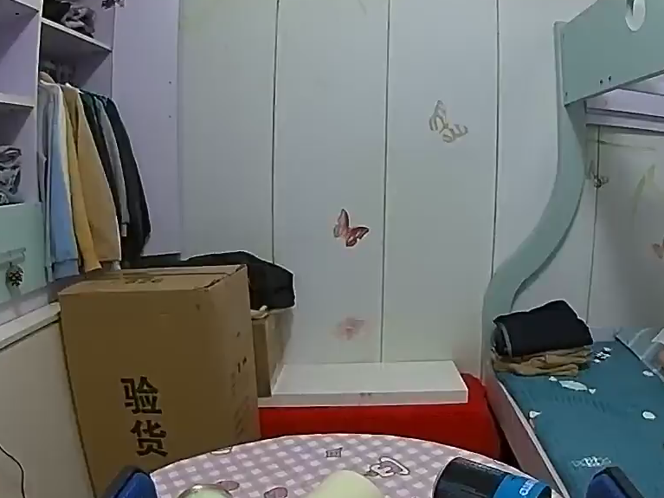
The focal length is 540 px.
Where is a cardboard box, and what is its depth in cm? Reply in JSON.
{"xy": [270, 326], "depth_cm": 172.1}
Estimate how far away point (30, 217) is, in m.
1.21
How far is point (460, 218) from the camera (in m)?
1.88
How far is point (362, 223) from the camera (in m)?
1.88
